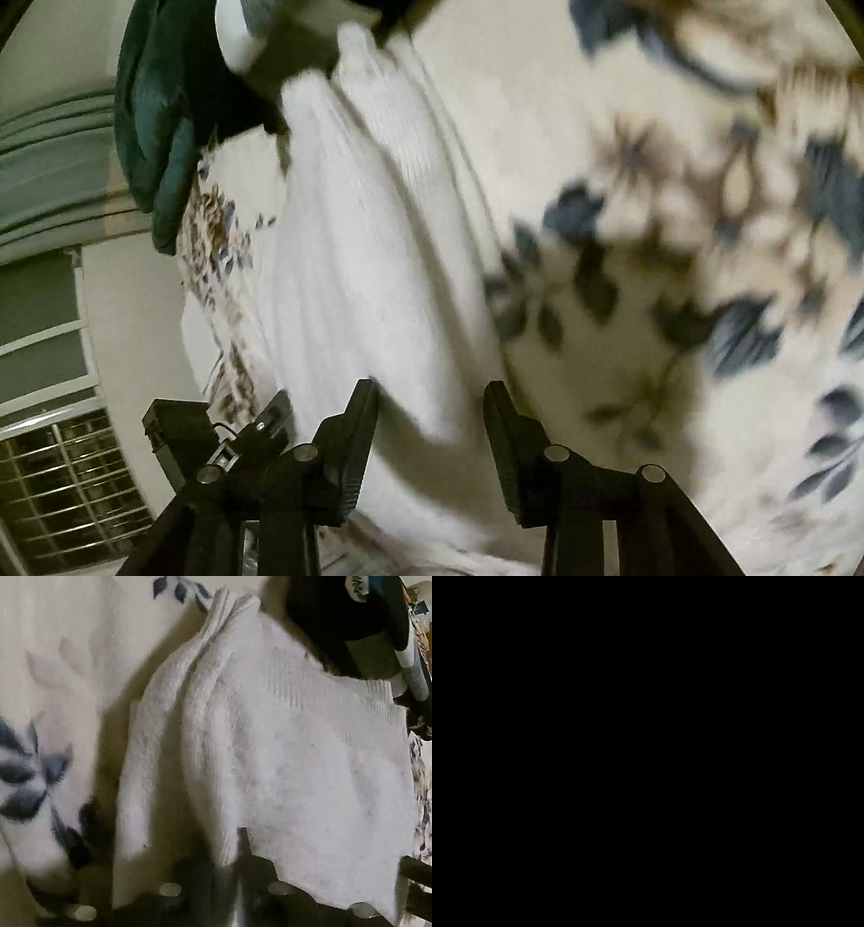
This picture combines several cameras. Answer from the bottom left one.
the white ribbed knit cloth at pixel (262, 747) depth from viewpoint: 0.142 m.
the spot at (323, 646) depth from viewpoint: 0.258 m.
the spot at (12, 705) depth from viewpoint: 0.100 m.
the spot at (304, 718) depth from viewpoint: 0.171 m.
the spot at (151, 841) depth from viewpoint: 0.110 m.
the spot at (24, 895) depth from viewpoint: 0.088 m.
